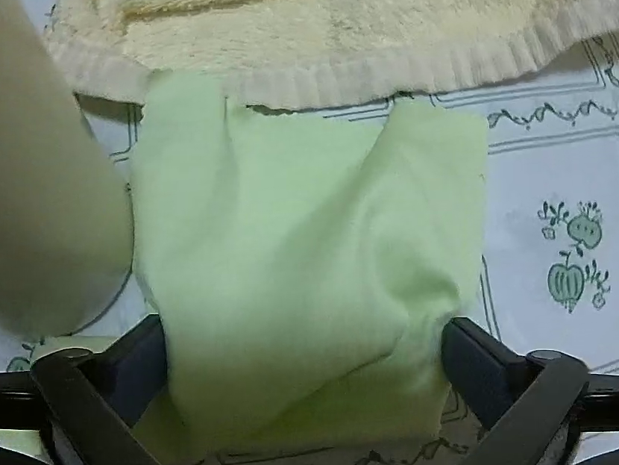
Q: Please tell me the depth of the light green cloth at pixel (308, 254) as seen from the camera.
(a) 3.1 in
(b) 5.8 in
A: b
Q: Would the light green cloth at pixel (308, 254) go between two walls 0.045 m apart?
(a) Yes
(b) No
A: b
